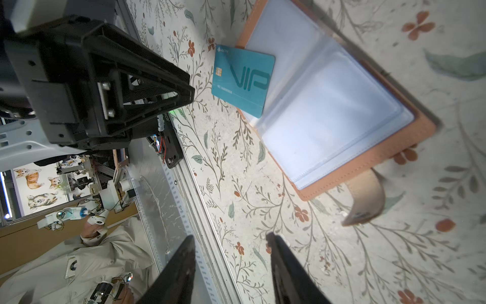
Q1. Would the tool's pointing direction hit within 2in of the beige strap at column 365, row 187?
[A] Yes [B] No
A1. B

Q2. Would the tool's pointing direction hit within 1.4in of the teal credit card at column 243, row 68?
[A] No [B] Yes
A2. A

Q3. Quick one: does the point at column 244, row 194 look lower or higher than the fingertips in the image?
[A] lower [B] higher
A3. B

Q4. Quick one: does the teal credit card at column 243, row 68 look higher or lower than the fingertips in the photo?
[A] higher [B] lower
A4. A

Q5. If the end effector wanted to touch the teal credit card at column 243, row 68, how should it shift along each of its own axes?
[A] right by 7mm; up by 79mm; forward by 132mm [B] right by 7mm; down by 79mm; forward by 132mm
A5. A

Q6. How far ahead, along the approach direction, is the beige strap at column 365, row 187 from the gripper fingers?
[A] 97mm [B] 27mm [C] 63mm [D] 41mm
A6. D

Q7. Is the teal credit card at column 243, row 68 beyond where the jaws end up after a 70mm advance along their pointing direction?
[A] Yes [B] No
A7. A

